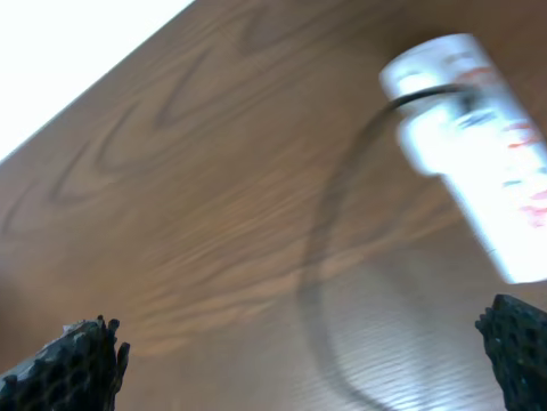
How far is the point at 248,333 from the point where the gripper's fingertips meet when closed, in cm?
30.3

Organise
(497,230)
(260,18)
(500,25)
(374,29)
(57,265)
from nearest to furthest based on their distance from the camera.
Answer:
1. (497,230)
2. (500,25)
3. (374,29)
4. (260,18)
5. (57,265)

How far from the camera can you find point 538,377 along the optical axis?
7.3 cm

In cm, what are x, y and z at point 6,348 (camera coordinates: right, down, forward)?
(-37.6, 20.2, 53.1)

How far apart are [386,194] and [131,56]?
13.99 inches

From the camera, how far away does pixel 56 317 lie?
0.494 metres

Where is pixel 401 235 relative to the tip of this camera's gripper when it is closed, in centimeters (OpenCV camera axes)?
(11.1, -0.8, 23.0)

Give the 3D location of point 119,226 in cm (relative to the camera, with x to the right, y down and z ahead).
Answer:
(-18.8, 2.6, 45.8)

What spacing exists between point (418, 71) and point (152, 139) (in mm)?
303

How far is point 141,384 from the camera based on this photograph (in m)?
0.433

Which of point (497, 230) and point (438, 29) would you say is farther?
point (438, 29)

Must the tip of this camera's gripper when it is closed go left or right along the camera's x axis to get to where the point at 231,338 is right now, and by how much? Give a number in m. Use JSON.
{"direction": "left", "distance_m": 0.046}

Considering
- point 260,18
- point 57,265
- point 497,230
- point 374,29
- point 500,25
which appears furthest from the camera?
point 57,265

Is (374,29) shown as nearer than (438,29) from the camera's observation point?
No

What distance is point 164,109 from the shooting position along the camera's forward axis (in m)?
0.438

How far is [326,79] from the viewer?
0.360 meters

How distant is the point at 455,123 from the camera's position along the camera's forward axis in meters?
0.257

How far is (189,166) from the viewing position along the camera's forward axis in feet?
1.378

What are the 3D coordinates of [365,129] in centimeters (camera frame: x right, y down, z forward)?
(8.6, -7.1, 34.2)

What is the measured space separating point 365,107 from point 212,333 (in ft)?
0.917

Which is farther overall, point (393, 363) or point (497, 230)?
point (393, 363)

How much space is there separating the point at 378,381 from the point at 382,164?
0.195m

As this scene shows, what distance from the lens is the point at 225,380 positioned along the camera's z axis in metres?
0.390

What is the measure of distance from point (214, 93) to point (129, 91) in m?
0.125

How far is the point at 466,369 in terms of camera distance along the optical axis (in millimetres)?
299

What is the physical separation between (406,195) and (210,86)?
0.797 feet

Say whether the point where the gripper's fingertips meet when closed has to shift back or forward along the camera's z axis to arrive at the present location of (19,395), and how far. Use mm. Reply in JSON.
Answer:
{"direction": "back", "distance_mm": 28}
